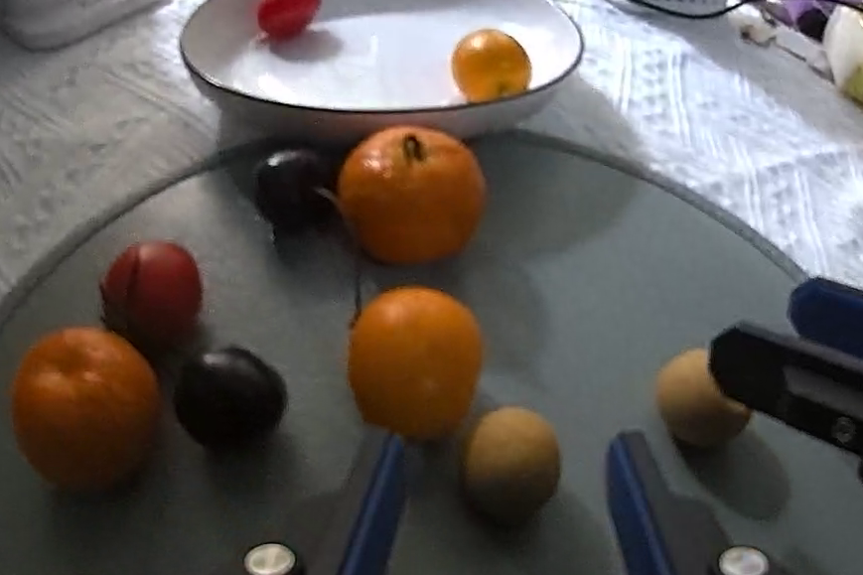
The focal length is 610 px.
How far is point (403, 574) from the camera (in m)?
0.128
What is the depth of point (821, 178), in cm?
27.2
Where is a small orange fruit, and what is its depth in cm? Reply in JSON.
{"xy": [493, 65], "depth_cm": 22.1}
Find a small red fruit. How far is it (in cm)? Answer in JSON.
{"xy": [287, 5], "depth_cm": 25.1}
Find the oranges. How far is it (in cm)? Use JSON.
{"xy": [417, 361], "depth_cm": 13.5}
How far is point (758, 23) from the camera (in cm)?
39.0
